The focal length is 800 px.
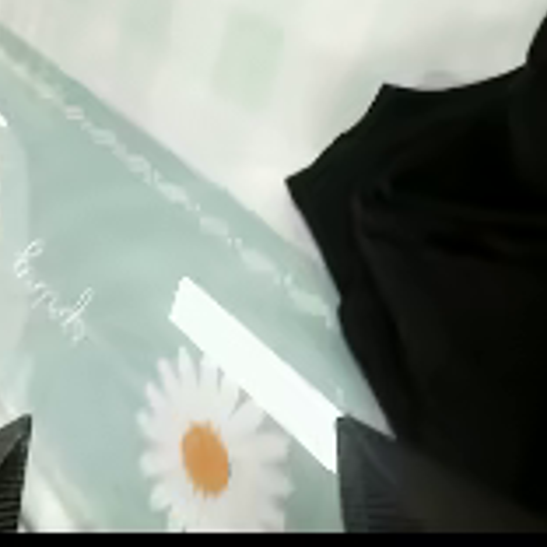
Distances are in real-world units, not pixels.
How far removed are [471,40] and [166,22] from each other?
0.582 ft

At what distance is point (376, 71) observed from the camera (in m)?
0.325

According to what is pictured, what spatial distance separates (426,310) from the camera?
316 mm

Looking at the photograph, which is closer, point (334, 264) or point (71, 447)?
point (334, 264)

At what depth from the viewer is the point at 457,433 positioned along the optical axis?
313mm

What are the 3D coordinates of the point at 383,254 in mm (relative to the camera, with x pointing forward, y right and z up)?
(326, 43, 8)

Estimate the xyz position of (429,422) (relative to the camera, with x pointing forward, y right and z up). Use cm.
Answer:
(32.2, 6.0, -5.8)

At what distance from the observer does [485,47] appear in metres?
0.292

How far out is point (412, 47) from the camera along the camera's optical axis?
0.312m

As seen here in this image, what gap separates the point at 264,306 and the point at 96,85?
0.589ft

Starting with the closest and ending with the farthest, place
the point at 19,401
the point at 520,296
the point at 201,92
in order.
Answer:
1. the point at 520,296
2. the point at 201,92
3. the point at 19,401

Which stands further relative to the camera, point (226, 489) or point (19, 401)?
point (19, 401)

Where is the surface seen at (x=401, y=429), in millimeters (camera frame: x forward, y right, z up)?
(330, 51, -63)

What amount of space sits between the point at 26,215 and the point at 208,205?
0.198 m

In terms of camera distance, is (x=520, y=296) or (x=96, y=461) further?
(x=96, y=461)

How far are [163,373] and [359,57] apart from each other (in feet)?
0.704

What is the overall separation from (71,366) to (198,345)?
13.9 cm

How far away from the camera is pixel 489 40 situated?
29.1cm

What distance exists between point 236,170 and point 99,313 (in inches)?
6.22

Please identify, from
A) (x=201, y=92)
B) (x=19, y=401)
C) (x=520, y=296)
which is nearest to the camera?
(x=520, y=296)

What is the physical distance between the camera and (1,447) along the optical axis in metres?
0.166

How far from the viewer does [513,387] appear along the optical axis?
0.295 m

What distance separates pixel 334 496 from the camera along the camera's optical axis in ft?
1.214
